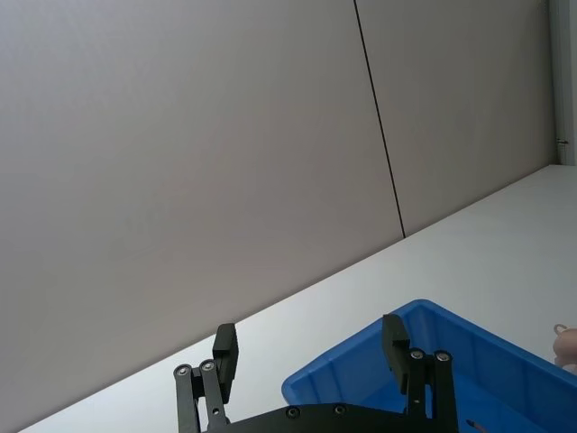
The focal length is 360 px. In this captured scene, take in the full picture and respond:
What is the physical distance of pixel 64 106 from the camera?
42.8cm

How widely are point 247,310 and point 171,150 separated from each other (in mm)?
275

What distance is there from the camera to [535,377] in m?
0.267

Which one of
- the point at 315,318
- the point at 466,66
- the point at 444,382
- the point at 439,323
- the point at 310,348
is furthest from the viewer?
the point at 466,66

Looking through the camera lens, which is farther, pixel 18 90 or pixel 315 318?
pixel 315 318

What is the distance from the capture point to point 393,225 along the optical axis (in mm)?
666

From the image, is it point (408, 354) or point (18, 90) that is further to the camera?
point (18, 90)

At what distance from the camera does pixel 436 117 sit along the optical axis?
656 mm

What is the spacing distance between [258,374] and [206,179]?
270 mm

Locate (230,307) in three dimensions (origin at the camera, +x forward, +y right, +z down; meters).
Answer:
(0.558, -0.094, 0.151)

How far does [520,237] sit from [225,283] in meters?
0.471

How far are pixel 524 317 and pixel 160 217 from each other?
18.60 inches

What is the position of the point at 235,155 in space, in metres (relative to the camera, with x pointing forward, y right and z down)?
(0.524, -0.080, -0.081)

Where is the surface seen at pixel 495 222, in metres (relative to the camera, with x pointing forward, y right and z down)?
(0.626, 0.365, 0.020)

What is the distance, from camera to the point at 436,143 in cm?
66.8

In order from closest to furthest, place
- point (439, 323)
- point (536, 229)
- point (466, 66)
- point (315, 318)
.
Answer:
point (439, 323)
point (315, 318)
point (536, 229)
point (466, 66)

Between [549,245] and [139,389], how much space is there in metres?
0.615

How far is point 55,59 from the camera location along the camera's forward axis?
418 millimetres

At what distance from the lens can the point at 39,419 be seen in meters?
0.469

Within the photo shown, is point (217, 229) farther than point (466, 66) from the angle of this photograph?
No

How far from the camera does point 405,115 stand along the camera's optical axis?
2.065 ft

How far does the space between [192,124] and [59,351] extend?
0.350 meters

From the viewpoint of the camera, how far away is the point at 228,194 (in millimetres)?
528
